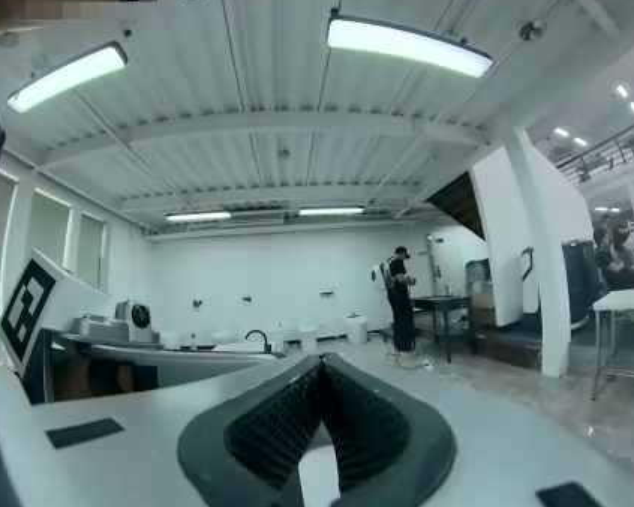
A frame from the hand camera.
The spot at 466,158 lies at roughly 2.6 m from the camera.
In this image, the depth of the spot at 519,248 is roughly 2.5 m.
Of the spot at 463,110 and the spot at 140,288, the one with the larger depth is the spot at 140,288.
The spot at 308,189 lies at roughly 3.7 m from the camera.
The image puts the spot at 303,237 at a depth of 4.9 m.
